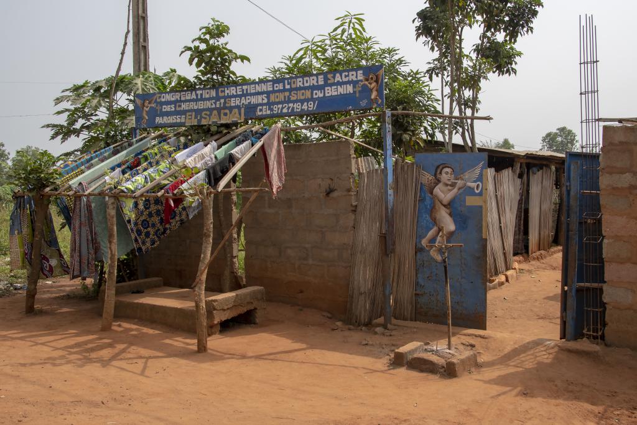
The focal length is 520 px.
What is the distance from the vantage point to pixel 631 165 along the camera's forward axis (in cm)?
505

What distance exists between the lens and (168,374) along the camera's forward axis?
4.89 metres

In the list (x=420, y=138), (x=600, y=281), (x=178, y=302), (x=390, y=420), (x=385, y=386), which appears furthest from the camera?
(x=420, y=138)

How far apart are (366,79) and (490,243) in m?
4.67

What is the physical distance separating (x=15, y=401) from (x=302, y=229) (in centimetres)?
403

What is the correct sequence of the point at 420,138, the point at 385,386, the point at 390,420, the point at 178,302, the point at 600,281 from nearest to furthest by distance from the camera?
the point at 390,420 → the point at 385,386 → the point at 600,281 → the point at 178,302 → the point at 420,138

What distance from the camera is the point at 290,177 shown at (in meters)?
7.35

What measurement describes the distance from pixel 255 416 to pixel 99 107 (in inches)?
331

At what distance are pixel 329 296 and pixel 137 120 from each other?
14.8 ft

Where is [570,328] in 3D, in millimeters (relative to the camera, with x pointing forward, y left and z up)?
(5477, -2632, -1217)

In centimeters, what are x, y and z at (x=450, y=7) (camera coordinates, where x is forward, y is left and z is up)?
(1460, -367, 573)

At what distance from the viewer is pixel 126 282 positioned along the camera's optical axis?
761cm

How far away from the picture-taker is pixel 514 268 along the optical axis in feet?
36.3

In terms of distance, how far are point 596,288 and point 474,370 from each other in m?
1.65

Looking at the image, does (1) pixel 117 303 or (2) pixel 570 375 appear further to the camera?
(1) pixel 117 303

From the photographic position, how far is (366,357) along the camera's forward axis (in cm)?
546

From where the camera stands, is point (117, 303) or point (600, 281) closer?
point (600, 281)

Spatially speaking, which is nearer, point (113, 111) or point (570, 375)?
point (570, 375)

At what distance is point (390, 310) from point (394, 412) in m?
2.49

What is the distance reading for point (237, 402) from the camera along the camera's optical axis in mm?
4230

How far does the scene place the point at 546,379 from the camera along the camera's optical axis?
468 cm

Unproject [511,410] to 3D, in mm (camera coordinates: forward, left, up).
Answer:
(4023, -1480, -1525)

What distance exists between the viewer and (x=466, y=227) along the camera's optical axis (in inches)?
245
